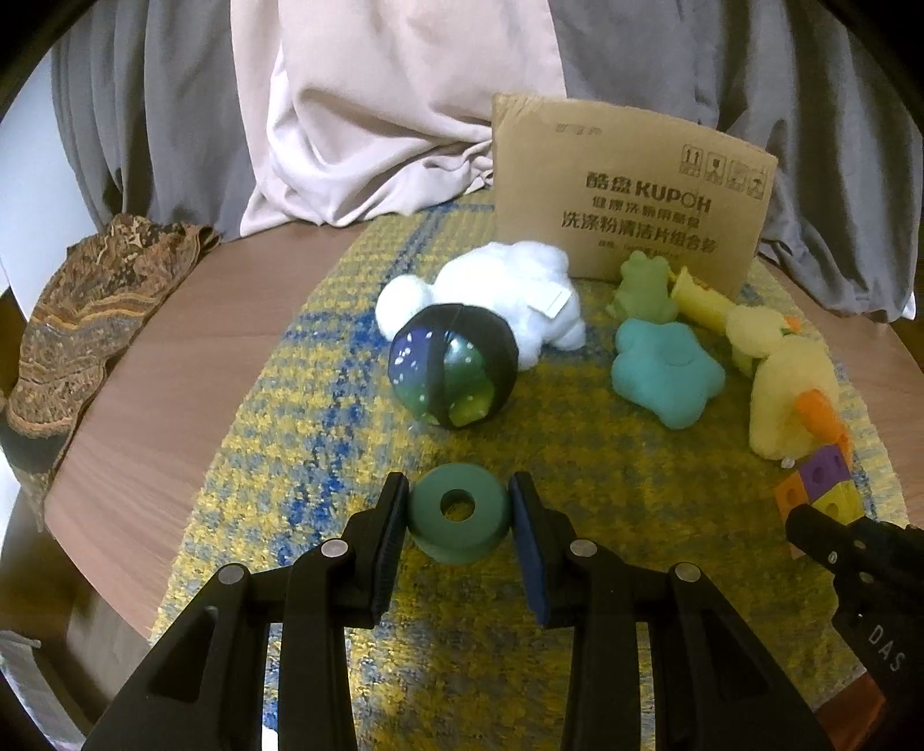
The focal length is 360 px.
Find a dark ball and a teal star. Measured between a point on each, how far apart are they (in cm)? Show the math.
Dark ball: pixel (454, 356), depth ≈ 14.7 cm
Teal star: pixel (662, 368), depth ≈ 17.2 cm
Offset across the image ≈ 11.4 cm
Depth offset = 17.2 - 14.7 = 2.5 cm
Total distance = √(offset across the image² + depth offset²) = √(11.4² + 2.5²) = 11.7 cm
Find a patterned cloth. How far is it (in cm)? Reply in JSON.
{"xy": [457, 668], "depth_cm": 10.7}
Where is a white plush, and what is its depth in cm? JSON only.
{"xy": [514, 280], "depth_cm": 18.6}
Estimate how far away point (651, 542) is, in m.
0.13
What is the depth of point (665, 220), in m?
0.22
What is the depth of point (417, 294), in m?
0.18
